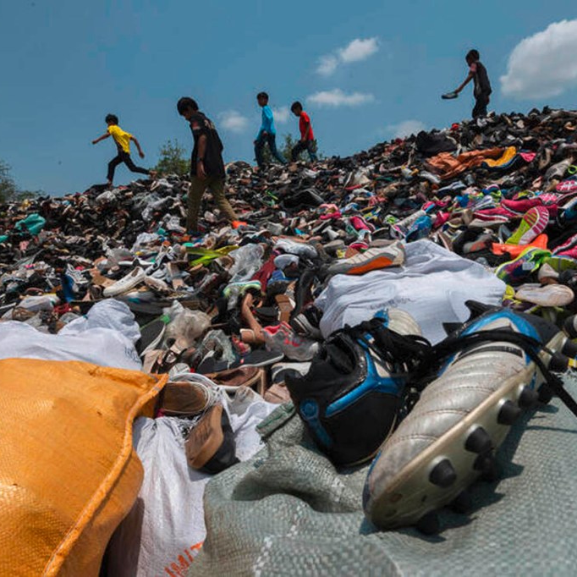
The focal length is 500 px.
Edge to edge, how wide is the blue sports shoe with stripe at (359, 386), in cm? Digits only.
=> 9.9
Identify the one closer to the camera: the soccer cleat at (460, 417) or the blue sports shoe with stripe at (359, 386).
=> soccer cleat
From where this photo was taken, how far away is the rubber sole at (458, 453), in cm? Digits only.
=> 39.1
